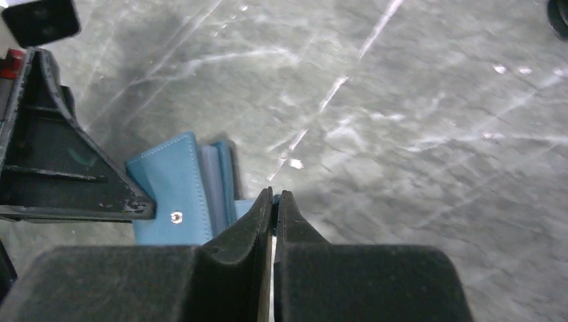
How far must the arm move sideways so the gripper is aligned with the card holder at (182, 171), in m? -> 0.063m left.
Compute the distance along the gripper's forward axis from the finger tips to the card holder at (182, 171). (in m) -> ~0.032m.
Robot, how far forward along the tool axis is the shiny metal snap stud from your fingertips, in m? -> ~0.009m.
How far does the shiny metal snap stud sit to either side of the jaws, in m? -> 0.066m left.
